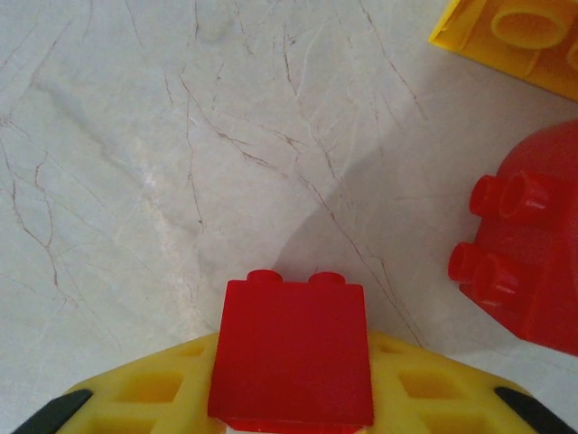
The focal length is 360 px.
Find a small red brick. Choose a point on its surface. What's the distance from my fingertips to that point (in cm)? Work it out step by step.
Where the fingertips would meet: pixel (290, 352), depth ≈ 9.3 cm
Small red brick: pixel (291, 347), depth ≈ 7.1 cm
Ahead = object depth − fingertip depth = 7.1 − 9.3 = -2.2 cm
Right of the fingertips ≈ 0.0 cm
Down from the fingertips ≈ -0.9 cm
Distance = √(ahead² + right² + down²) = √((-2.2)² + 0.0² + (-0.9)²) = 2.4 cm
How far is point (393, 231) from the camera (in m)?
0.091
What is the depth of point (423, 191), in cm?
8.9
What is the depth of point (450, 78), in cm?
8.6
